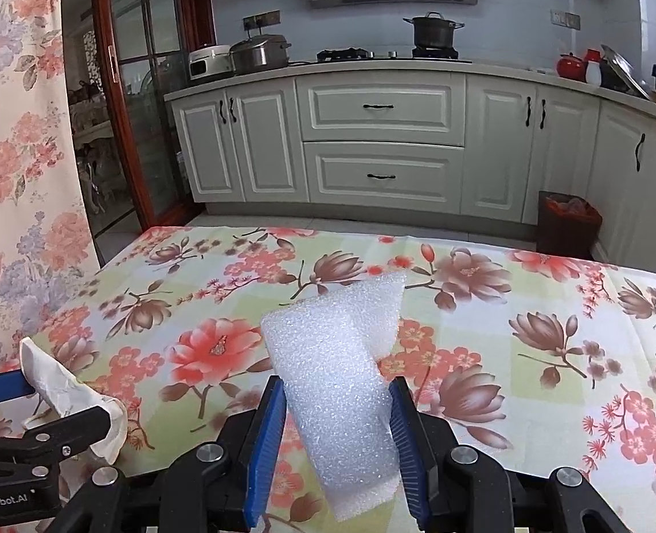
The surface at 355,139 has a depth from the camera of 1.52 meters.
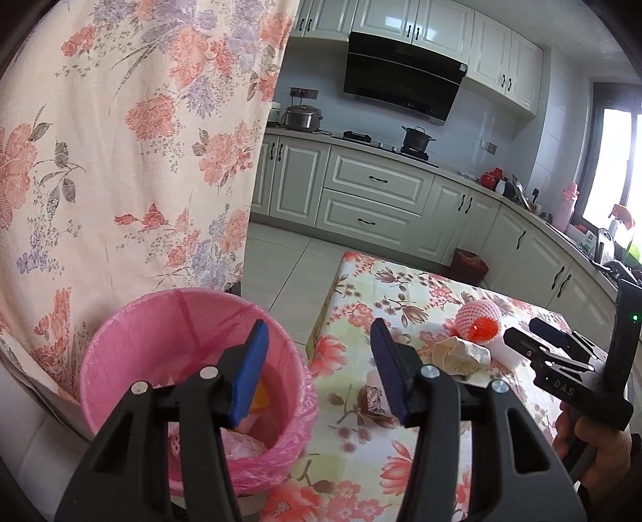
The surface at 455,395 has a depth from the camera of 0.06 meters.
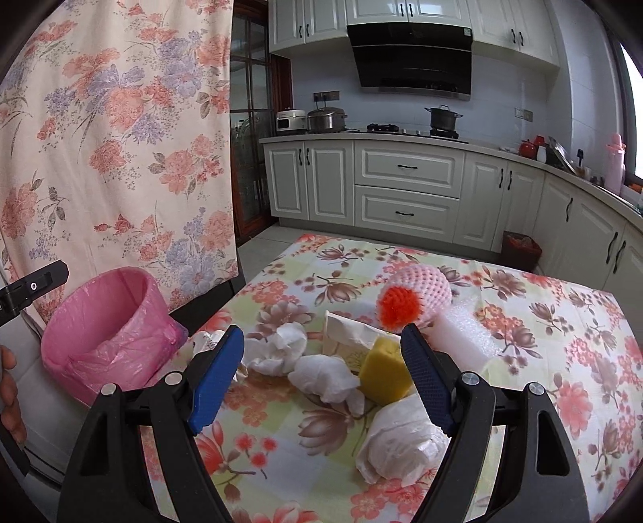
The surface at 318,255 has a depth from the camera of 0.48 meters.
